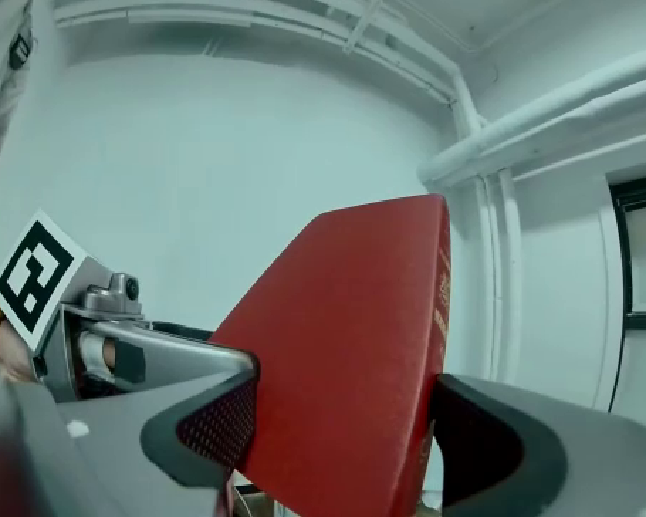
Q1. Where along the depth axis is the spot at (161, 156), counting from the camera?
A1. Roughly 893 millimetres

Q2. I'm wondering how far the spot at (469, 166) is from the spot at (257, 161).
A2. Roughly 1270 millimetres

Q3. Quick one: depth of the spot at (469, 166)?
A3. Roughly 1153 millimetres

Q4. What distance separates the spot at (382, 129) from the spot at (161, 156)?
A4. Roughly 1329 millimetres

